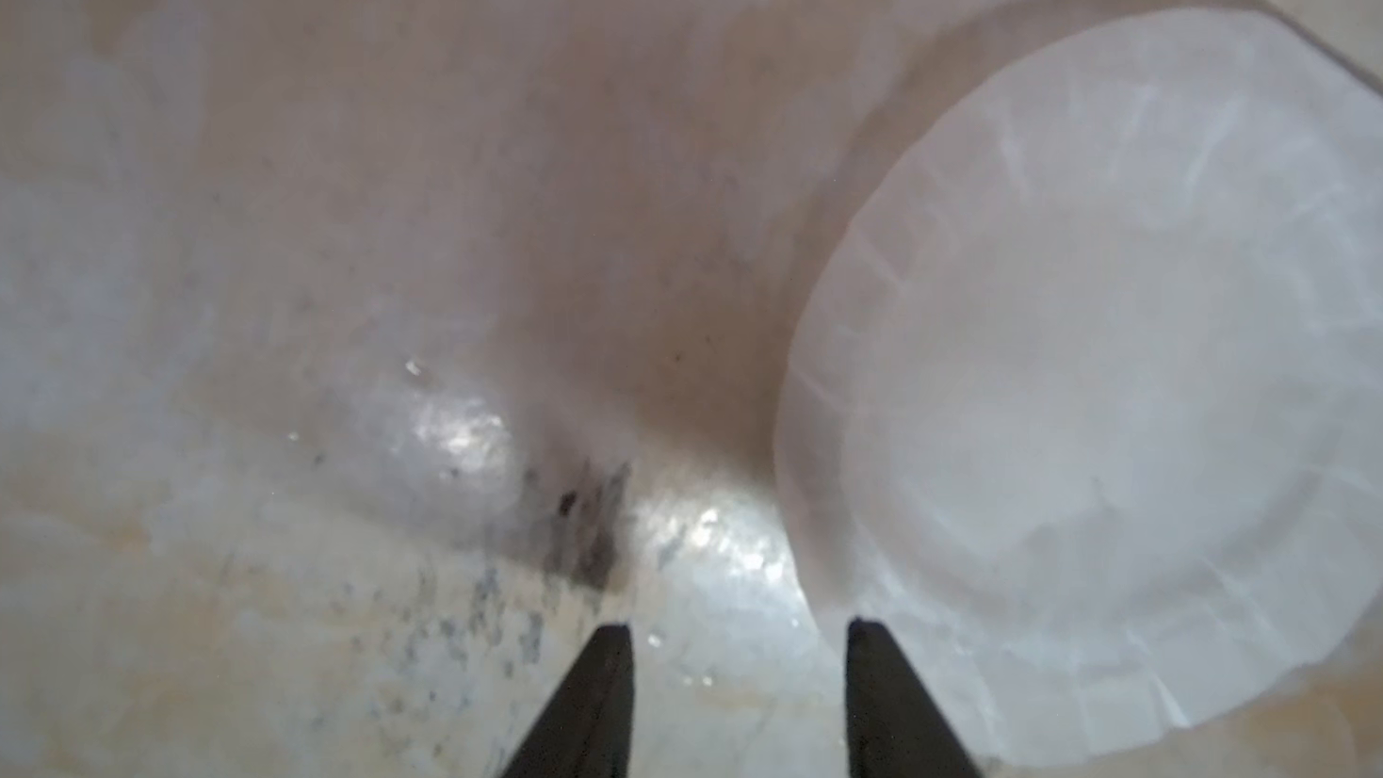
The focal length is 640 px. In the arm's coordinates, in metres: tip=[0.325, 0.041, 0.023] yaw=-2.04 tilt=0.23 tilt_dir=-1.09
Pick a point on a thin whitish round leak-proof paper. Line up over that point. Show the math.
Thin whitish round leak-proof paper: pixel (1136, 358)
Where the gripper would land: (725, 595)
Offset right in the picture ≈ 0.069 m
Offset up in the picture ≈ 0.036 m
Picture right, in the arm's axes = (cos(yaw), sin(yaw)) = (cos(-2.04), sin(-2.04)) = (-0.452, -0.892)
Picture up, in the arm's axes = (-sin(yaw), cos(yaw)) = (0.892, -0.452)
Move = offset right × picture right + offset up × picture up = 0.069 × (-0.452, -0.892) + 0.036 × (0.892, -0.452) = (0.001, -0.078) m
Target = tip + move = (0.325, 0.041) + (0.001, -0.078) = (0.326, -0.037) m
Length of the move = √(0.001² + (-0.078)²) = 0.078 m
Lined up before the move (within 0.02 m)? 0.078 ≥ 0.02, so no
